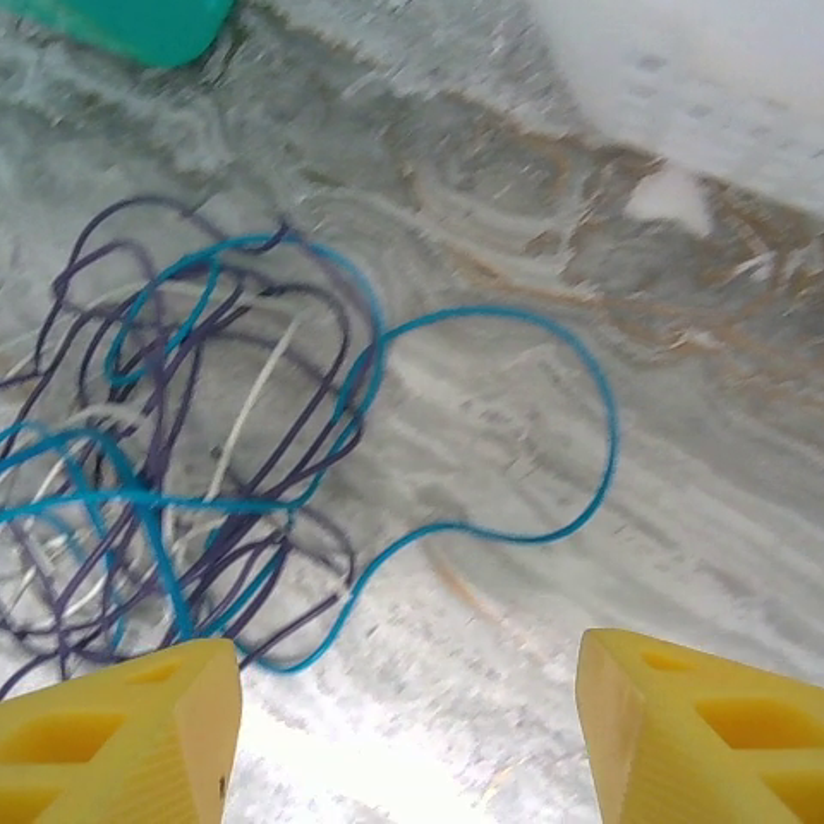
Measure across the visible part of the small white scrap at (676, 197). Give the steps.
Real span ≈ 1.8 cm
Endpoints: (637, 186), (708, 206)
Span in the image = √((708 − 637)² + (206 − 186)²) = 74 px
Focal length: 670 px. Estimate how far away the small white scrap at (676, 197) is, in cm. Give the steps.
Depth = focal length × real span ÷ span in the image = 670 × 1.8 ÷ 74 = 16.3 cm
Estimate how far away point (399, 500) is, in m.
0.174
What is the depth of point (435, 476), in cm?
17.3
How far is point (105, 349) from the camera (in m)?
0.194
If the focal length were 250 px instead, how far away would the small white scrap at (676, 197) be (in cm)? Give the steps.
Depth = focal length × real span ÷ span in the image = 250 × 1.8 ÷ 74 = 6.1 cm
